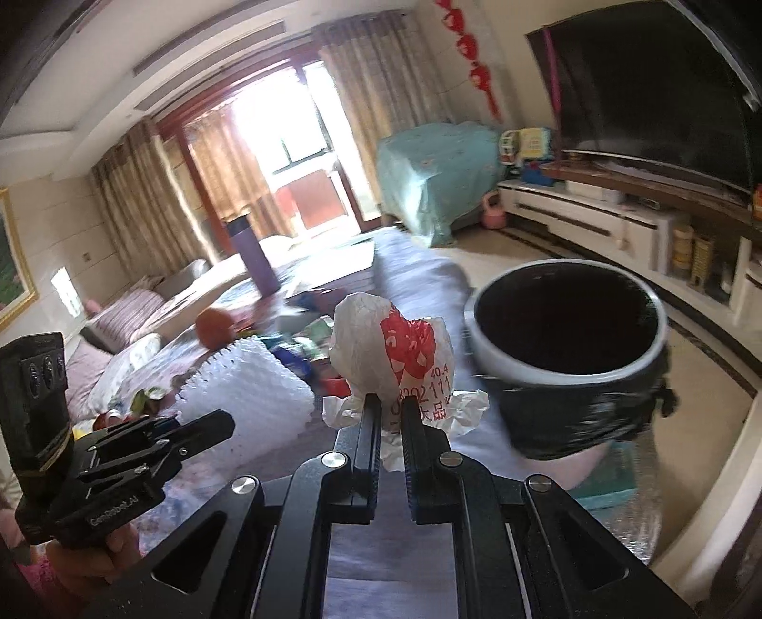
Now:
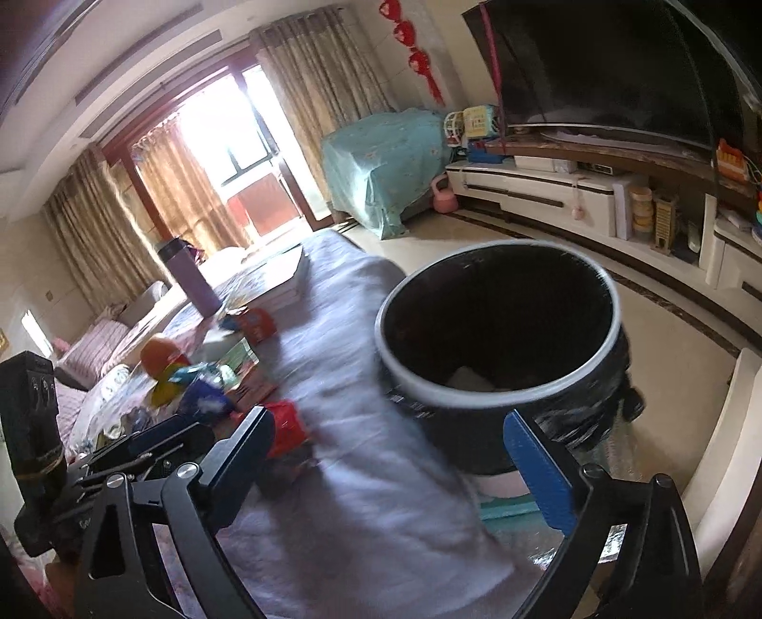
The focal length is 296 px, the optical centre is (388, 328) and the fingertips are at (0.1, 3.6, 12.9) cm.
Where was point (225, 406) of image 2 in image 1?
[308, 374]
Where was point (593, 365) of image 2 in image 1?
[643, 362]
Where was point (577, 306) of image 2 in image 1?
[627, 319]
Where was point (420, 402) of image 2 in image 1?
[510, 377]
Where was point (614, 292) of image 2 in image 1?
[661, 310]
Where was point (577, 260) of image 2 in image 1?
[630, 282]
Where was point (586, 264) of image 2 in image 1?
[637, 286]
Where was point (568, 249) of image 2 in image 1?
[623, 272]
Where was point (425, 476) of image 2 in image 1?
[505, 447]
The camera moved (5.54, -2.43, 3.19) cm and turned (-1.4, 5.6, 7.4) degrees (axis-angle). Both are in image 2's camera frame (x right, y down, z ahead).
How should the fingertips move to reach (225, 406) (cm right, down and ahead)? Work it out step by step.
In image 1: (308, 374)
Lens distortion: too large to triangulate
Depth by eye ≈ 25.0 cm
Right of the camera ≈ -15.9 cm
Down from the camera ≈ 7.6 cm
From the fingertips = (right, down, depth) − fingertips = (-15.9, 7.6, 25.0) − (0.1, 3.6, 12.9) = (-16.0, 4.0, 12.1) cm
Is that point where the fingertips would close? no
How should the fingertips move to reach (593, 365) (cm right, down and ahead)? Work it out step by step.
In image 1: (643, 362)
Lens distortion: too large to triangulate
Depth by eye ≈ 14.0 cm
Right of the camera ≈ 11.8 cm
Down from the camera ≈ 2.2 cm
From the fingertips = (right, down, depth) − fingertips = (11.8, 2.2, 14.0) − (0.1, 3.6, 12.9) = (11.7, -1.4, 1.1) cm
Is that point where the fingertips would close? no
